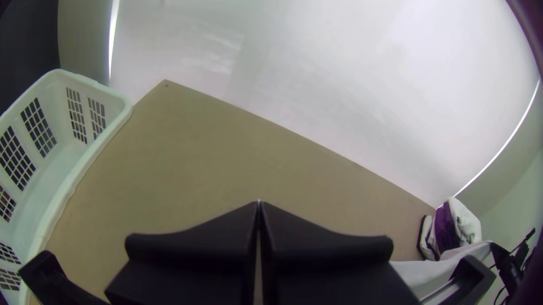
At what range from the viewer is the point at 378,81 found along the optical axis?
0.45 metres

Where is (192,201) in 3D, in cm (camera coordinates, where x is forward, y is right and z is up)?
(28.6, -10.2, -7.0)

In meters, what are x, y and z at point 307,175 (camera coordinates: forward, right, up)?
(0.419, 0.110, -0.042)

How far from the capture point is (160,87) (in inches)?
16.58

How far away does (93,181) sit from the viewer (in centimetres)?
22.9

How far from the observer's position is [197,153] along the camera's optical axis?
345mm

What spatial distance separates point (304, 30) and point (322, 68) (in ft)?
0.39

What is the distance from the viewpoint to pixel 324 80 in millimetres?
494

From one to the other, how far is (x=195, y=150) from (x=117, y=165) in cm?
14.8

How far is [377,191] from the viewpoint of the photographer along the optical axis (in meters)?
0.49

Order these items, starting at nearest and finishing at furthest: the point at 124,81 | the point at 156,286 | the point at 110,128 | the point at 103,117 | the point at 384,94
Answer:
the point at 156,286
the point at 110,128
the point at 103,117
the point at 384,94
the point at 124,81

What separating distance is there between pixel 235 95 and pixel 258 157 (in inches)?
10.85

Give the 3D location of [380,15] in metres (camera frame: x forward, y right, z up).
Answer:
(0.322, 0.311, 0.358)

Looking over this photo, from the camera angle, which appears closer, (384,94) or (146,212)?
(146,212)

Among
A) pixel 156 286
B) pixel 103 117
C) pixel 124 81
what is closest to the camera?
pixel 156 286

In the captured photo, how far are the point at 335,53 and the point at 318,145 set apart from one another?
25.4 cm

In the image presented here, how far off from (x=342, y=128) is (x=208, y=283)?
2.062 feet

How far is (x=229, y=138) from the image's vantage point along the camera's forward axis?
0.40 metres

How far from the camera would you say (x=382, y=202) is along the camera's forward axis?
1.543 ft

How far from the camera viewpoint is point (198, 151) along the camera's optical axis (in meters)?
0.35

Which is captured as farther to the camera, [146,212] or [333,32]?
[333,32]

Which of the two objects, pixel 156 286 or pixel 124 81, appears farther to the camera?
pixel 124 81

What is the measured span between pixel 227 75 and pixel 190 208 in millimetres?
412
